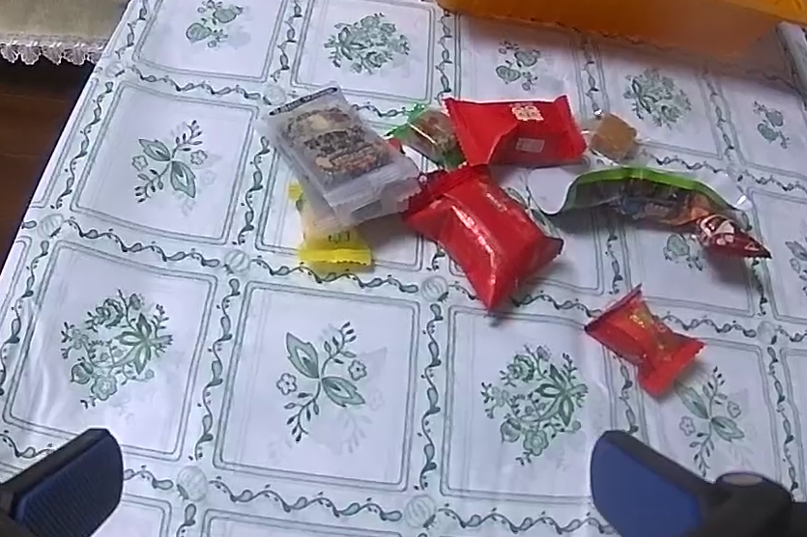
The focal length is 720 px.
Prompt: The small red packet at column 485, row 232 — how wide is it in reality? Roughly is fine.
Response: 0.04 m

Prompt: What's the distance to the white floral cloth at column 357, row 450 from the camera position? Roughly is fine.
Response: 0.28 m

